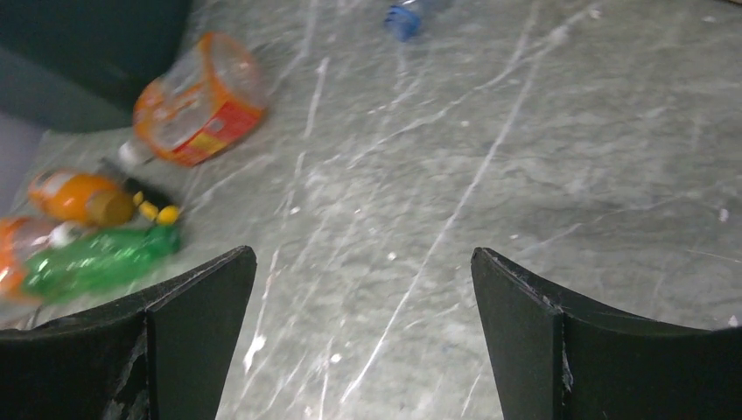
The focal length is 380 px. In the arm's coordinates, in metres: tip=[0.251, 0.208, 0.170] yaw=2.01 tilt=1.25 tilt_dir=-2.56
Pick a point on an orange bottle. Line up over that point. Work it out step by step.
Orange bottle: at (75, 196)
Spot straight below the gripper: (455, 300)
Error right in the image ~ -0.412 m
Error up in the image ~ 0.126 m
Image right, in the arm's axes = (cos(yaw), sin(yaw)) = (cos(2.01), sin(2.01)) = (-0.425, 0.905)
Image up, in the arm's axes = (-sin(yaw), cos(yaw)) = (-0.905, -0.425)
Move = error right * image right + error up * image up = -0.412 * (-0.425, 0.905) + 0.126 * (-0.905, -0.425) = (0.061, -0.426) m
Goal = tip + move = (0.251, 0.208) + (0.061, -0.426) = (0.312, -0.218) m
Length of the move = sqrt(0.061**2 + (-0.426)**2) = 0.430 m
Lined up already (within 0.02 m)? 0.430 >= 0.02, so no
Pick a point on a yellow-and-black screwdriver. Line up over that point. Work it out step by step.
Yellow-and-black screwdriver: at (156, 205)
Spot straight below the gripper: (455, 300)
Error right in the image ~ -0.310 m
Error up in the image ~ 0.111 m
Image right, in the arm's axes = (cos(yaw), sin(yaw)) = (cos(2.01), sin(2.01)) = (-0.425, 0.905)
Image up, in the arm's axes = (-sin(yaw), cos(yaw)) = (-0.905, -0.425)
Move = error right * image right + error up * image up = -0.310 * (-0.425, 0.905) + 0.111 * (-0.905, -0.425) = (0.031, -0.328) m
Goal = tip + move = (0.251, 0.208) + (0.031, -0.328) = (0.282, -0.120) m
Length of the move = sqrt(0.031**2 + (-0.328)**2) = 0.329 m
Lined up already (within 0.02 m)? 0.329 >= 0.02, so no
